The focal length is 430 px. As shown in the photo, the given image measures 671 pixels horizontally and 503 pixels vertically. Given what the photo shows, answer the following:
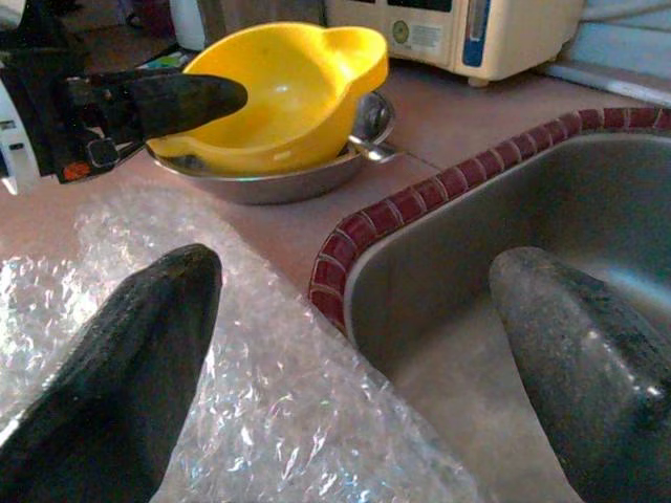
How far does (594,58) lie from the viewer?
41.1cm

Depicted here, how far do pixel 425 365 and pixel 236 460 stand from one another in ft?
0.844

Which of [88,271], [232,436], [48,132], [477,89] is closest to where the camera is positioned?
[232,436]

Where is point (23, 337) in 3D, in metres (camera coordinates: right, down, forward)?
(-0.108, 0.032, 0.147)

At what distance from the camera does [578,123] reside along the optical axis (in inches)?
12.79

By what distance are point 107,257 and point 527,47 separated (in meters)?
0.345

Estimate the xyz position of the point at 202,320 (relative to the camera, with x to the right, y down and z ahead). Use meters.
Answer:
(-0.026, 0.015, 0.085)

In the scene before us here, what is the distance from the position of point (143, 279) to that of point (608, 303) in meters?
0.081

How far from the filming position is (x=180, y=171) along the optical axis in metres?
0.232

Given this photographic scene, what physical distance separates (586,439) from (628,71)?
1.469ft

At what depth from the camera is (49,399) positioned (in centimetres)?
5.4

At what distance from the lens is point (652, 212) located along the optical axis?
0.332m

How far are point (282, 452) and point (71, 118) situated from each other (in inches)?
7.40

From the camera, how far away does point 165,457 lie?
0.069 metres

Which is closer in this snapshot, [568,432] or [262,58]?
[568,432]

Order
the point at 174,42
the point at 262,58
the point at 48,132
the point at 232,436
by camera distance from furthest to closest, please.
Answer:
the point at 174,42 → the point at 262,58 → the point at 48,132 → the point at 232,436

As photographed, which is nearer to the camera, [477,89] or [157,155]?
[157,155]

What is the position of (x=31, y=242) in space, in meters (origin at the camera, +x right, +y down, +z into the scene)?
(-0.172, -0.002, 0.241)

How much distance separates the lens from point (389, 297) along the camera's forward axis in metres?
0.269

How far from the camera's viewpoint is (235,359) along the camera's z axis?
11.8cm

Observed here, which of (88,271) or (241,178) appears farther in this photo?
(241,178)

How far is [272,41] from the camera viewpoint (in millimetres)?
272

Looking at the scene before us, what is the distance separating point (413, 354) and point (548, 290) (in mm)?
263
